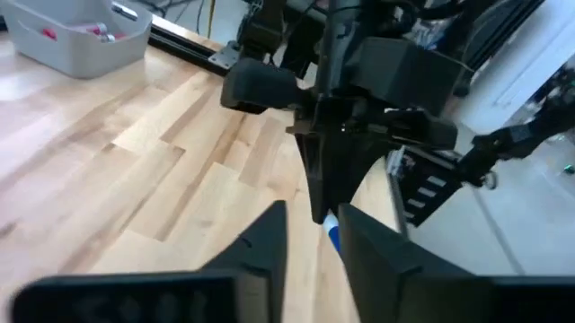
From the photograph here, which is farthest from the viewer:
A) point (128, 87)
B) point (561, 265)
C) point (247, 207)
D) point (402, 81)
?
point (561, 265)

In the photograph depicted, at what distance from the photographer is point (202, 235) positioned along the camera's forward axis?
13.20 inches

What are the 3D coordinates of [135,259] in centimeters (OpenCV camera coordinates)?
(-15.3, 9.5, 28.6)

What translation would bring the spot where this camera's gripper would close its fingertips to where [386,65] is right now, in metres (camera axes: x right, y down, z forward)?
(0.047, -0.078, 0.063)

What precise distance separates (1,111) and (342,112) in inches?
16.65

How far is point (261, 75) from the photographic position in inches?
7.00

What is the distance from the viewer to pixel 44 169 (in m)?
0.322

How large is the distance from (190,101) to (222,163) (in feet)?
0.537

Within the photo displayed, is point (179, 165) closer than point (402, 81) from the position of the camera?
No

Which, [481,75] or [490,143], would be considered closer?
[490,143]

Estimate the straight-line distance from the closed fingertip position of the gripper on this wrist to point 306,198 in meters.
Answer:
0.343

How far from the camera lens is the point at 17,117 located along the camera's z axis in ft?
1.181

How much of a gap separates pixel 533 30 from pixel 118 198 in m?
4.202

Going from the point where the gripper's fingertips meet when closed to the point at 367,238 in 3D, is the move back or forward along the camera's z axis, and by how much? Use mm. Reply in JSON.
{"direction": "back", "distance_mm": 34}

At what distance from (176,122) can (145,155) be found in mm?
96

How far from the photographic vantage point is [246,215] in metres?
0.381

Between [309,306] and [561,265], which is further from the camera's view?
[561,265]

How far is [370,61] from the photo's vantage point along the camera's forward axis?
0.619 feet

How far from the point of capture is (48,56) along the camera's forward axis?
0.438 m

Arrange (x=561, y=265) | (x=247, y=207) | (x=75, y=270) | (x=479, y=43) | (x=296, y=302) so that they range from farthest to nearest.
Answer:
1. (x=479, y=43)
2. (x=561, y=265)
3. (x=247, y=207)
4. (x=296, y=302)
5. (x=75, y=270)

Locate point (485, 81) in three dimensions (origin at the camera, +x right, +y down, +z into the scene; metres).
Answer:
(2.331, -0.991, 3.434)

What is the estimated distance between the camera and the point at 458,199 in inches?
94.13

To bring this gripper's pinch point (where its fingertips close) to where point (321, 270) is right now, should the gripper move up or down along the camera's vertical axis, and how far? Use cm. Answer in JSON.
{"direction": "down", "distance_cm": 11.3}

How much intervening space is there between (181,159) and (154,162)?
3.7 centimetres

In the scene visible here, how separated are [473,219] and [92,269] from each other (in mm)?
2578

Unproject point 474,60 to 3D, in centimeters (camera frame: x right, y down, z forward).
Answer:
(210.7, -118.4, 328.6)

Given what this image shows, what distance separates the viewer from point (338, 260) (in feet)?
1.257
